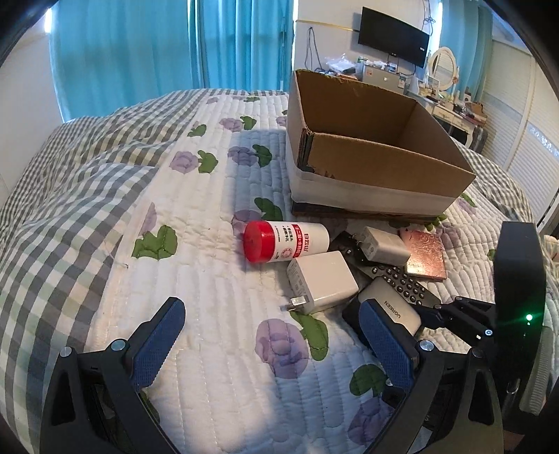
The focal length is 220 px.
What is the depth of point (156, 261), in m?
0.127
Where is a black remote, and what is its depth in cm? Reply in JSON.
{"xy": [402, 283], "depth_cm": 19.0}
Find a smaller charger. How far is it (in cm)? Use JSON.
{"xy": [384, 244], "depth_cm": 19.4}
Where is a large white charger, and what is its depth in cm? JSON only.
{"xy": [321, 281], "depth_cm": 17.7}
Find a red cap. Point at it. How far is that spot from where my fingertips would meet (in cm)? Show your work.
Where the fingertips would meet: at (270, 295), depth ≈ 13.1 cm
Red cap: at (258, 242), depth ≈ 17.0 cm
Forward = object depth − fingertip depth = 17.0 − 13.1 = 3.9 cm
Right of the fingertips ≈ -1.0 cm
Down from the fingertips ≈ -3.2 cm
Total distance = √(forward² + right² + down²) = √(3.9² + (-1.0)² + (-3.2)²) = 5.1 cm
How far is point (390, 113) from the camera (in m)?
0.275
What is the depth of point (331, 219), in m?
0.247
